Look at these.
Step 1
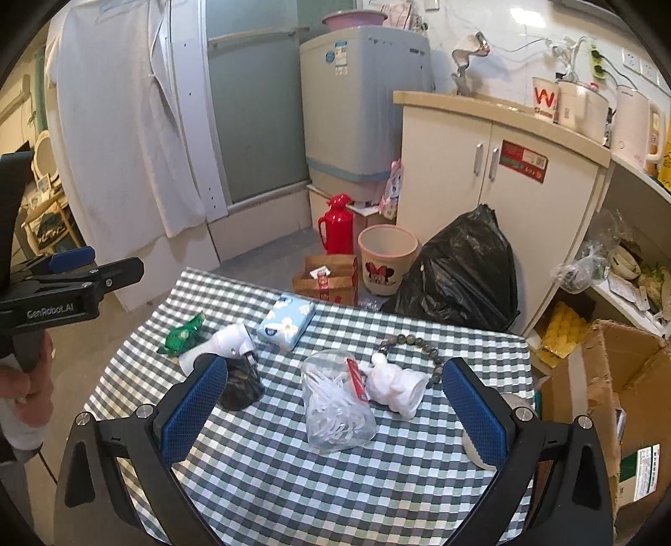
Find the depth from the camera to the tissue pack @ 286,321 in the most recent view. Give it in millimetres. 327
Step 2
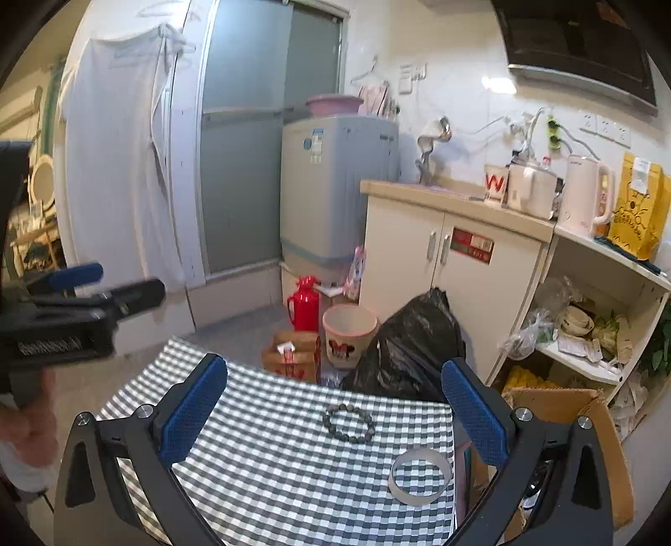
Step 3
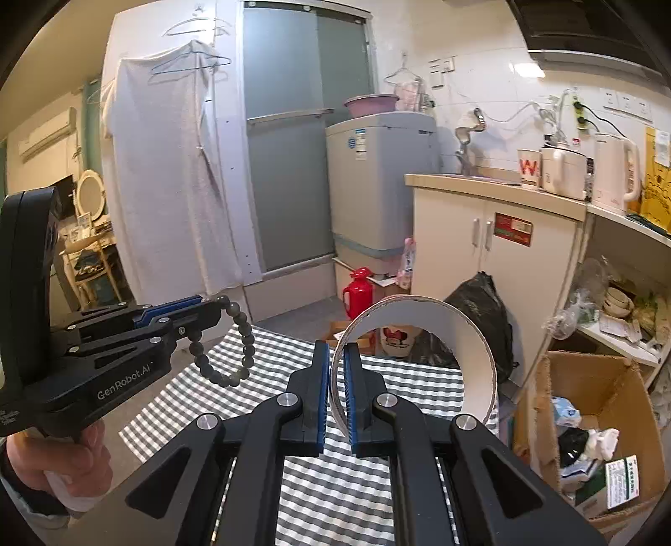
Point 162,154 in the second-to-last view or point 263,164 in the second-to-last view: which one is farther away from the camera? point 263,164 in the second-to-last view
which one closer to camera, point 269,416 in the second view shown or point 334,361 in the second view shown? point 269,416 in the second view shown
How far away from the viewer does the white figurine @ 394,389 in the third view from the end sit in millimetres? 226
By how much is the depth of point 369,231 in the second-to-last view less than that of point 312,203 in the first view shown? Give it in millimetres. 363
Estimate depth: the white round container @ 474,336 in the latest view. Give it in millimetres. 137
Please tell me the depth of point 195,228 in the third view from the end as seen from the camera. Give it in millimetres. 1117
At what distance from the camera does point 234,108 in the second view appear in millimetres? 1042
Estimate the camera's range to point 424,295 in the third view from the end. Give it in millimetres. 796
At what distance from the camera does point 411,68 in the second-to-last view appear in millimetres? 1021
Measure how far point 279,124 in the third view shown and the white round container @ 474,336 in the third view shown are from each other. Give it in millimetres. 1448
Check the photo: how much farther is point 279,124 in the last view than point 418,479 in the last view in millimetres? 1163
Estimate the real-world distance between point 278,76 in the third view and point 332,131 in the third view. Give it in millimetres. 481
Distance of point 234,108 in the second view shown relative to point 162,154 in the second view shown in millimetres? 458
